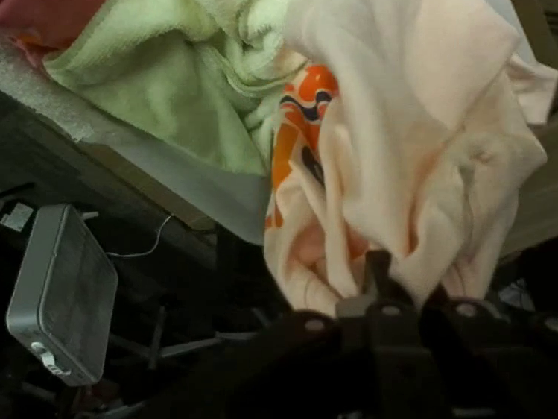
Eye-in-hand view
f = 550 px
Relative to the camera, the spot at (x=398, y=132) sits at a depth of 16 centimetres.
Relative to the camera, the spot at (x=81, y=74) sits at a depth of 33 centimetres.
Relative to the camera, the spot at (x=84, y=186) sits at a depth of 210 centimetres.
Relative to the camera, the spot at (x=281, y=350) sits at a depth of 11 centimetres.
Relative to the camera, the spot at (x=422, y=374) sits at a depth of 9 centimetres.
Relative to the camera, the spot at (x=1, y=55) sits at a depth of 33 centimetres.
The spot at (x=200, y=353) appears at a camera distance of 284 centimetres.
